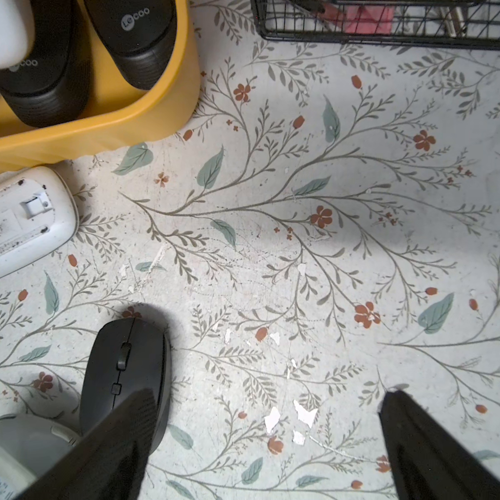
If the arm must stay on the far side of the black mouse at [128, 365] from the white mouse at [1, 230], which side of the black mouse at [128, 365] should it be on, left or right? right
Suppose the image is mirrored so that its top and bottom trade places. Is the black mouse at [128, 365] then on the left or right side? left
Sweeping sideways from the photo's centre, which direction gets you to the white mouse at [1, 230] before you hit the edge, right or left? left
